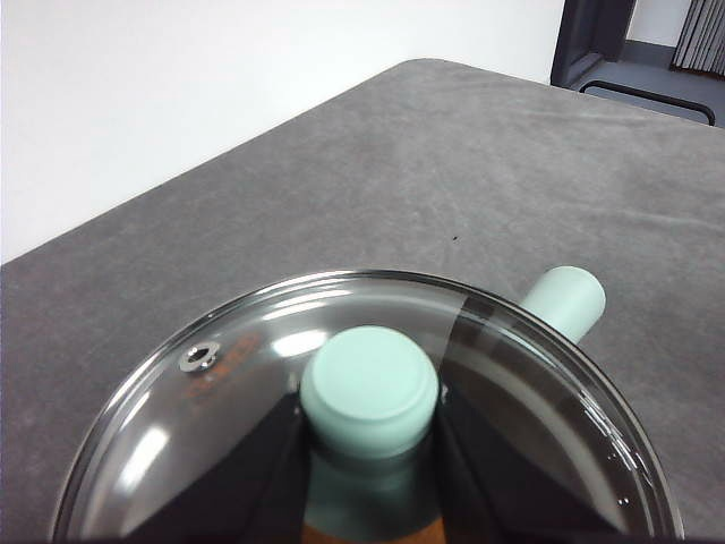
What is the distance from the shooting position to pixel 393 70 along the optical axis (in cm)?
74.8

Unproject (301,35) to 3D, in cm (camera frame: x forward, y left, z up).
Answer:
(59.7, 8.0, 27.4)

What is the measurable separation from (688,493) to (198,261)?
380 mm

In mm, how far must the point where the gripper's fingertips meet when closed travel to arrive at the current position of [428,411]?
25

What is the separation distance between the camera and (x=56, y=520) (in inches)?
5.34

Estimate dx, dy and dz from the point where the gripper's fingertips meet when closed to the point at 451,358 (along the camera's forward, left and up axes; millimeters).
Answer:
(60, -28, -1)

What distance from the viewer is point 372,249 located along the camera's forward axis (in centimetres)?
44.8

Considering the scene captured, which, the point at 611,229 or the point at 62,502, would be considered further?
the point at 611,229

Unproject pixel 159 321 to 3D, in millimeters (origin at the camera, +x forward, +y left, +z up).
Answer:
(386, 158, -36)

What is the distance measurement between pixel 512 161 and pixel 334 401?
19.76 inches

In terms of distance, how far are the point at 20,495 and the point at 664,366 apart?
406mm

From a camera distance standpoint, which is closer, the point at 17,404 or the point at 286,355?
the point at 286,355

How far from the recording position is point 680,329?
376 mm

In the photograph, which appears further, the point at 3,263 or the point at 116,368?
the point at 3,263

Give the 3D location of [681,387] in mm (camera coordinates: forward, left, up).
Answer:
(339, -203, -75)

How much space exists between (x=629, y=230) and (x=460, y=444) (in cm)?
43.9

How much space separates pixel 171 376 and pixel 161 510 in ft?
0.325

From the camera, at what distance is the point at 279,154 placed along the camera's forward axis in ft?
1.873

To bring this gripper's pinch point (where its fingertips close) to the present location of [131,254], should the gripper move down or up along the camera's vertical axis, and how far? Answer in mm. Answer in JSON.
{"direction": "up", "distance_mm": 45}

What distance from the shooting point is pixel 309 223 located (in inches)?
18.76

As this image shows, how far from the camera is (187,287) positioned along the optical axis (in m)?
0.413

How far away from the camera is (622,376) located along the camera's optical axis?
0.346 meters

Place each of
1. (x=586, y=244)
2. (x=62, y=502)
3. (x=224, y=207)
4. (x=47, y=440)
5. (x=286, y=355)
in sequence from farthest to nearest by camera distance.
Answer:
1. (x=224, y=207)
2. (x=586, y=244)
3. (x=47, y=440)
4. (x=286, y=355)
5. (x=62, y=502)

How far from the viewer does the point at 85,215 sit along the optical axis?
48.1cm

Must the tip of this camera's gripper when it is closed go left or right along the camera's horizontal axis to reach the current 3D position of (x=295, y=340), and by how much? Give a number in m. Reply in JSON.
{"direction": "left", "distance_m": 0.027}

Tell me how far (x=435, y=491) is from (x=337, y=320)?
8.5 cm

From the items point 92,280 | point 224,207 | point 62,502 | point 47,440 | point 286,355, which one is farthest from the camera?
point 224,207
